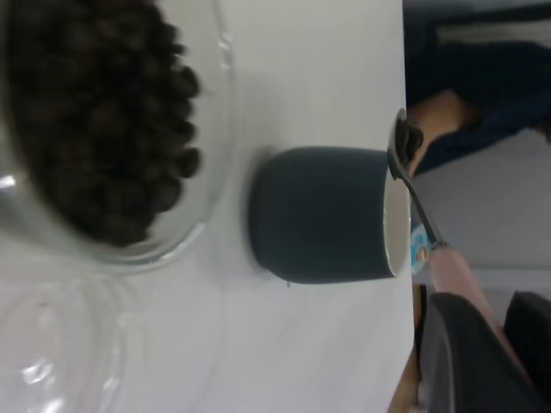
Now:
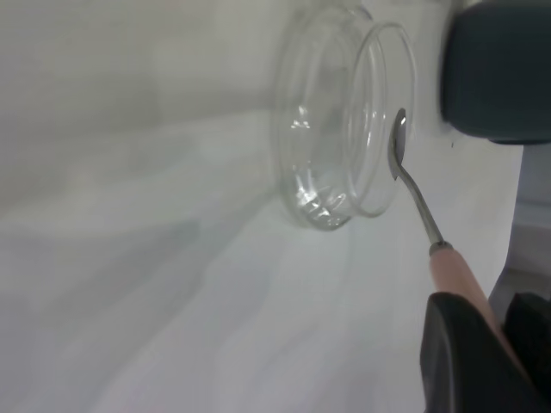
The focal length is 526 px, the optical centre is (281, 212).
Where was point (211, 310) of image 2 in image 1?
out of view
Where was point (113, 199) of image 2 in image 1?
out of view
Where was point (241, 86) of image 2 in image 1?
out of view
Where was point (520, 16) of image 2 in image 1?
[311, 166]
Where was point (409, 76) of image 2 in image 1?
[191, 249]
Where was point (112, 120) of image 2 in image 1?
out of view
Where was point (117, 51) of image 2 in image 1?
out of view
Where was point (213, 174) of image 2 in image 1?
out of view
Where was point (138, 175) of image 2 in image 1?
out of view
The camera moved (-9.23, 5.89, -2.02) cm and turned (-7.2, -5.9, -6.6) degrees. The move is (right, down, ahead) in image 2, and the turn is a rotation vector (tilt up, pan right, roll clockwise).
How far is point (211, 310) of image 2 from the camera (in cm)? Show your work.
Match in image 1: out of view, so can't triangulate
Depth: about 17.1 cm
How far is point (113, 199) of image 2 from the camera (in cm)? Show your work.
Match in image 1: out of view, so can't triangulate
Depth: about 12.8 cm
